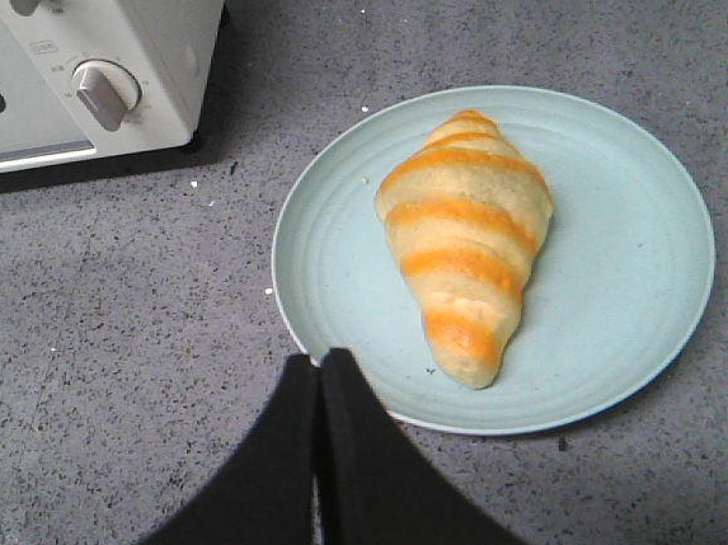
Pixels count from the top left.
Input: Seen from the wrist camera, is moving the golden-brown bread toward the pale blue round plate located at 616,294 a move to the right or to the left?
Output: Right
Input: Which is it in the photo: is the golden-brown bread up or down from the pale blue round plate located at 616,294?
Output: Up
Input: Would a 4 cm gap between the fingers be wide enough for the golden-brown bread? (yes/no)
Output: No
